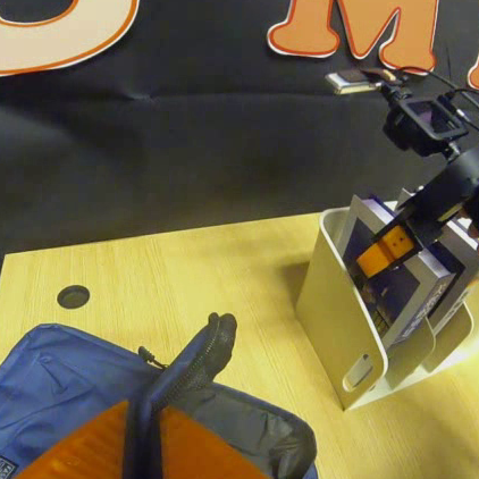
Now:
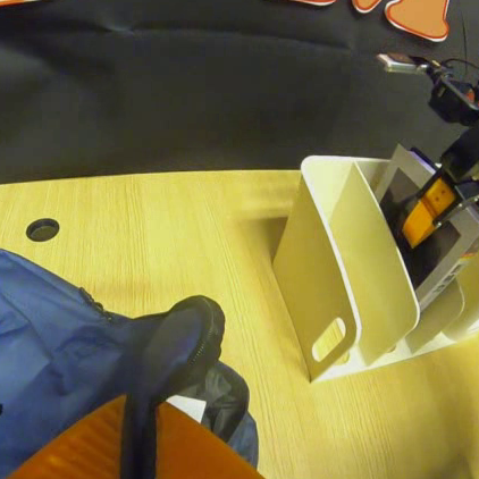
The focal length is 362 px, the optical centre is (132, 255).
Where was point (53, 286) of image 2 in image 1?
[112, 352]
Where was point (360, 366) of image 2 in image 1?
[386, 390]
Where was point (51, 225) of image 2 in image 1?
[81, 291]
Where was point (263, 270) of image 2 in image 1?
[288, 315]
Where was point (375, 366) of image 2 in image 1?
[399, 388]
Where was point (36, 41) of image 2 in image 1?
[59, 110]
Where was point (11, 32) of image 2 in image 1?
[34, 100]
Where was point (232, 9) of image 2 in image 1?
[244, 70]
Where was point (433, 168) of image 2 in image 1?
moved
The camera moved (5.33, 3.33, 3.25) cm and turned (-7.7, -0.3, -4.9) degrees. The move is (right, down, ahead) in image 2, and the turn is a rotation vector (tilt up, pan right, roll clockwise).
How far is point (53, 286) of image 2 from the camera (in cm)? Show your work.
Match in image 1: (112, 352)
Lens distortion: too large to triangulate
Depth by eye ≈ 40.1 cm
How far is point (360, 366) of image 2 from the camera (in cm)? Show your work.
Match in image 1: (386, 390)
Lens distortion: too large to triangulate
Depth by eye ≈ 39.5 cm
